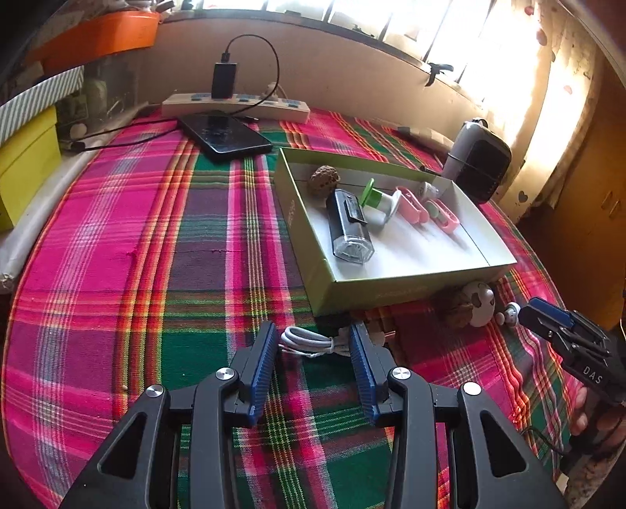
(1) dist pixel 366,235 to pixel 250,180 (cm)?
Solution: 12.0 centimetres
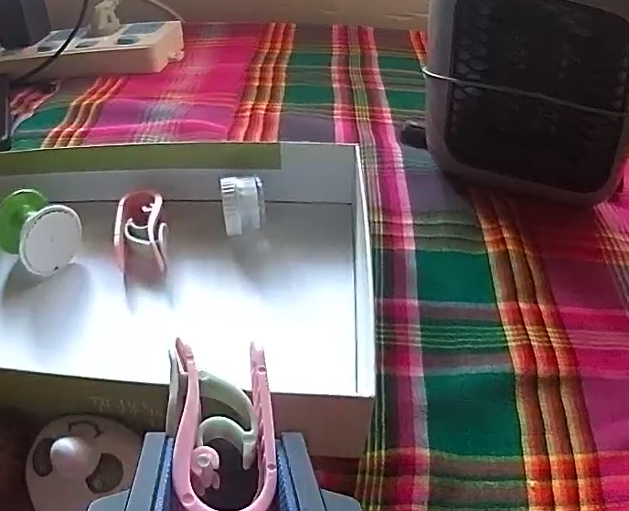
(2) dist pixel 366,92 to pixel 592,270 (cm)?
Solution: 21.9 centimetres
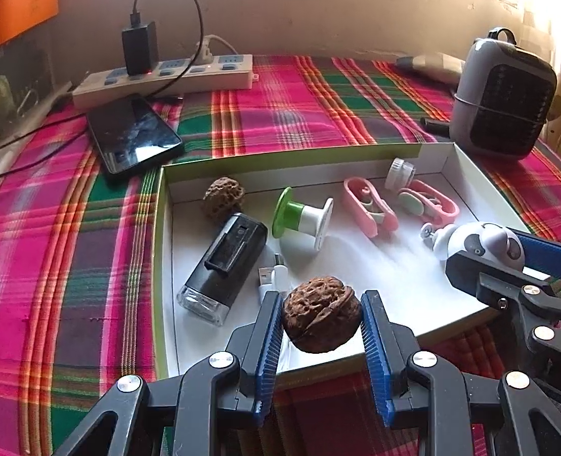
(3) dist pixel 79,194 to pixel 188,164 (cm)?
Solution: 11.8 centimetres
